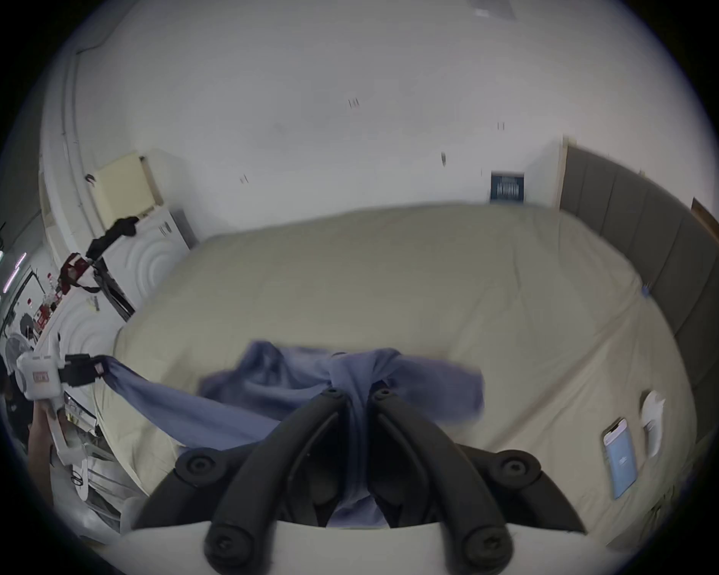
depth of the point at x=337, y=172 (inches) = 34.4
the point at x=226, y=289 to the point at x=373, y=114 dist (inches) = 33.6
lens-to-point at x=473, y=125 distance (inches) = 25.1
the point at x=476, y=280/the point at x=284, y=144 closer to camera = point at x=476, y=280
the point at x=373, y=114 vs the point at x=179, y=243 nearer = point at x=373, y=114
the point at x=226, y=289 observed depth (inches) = 24.3
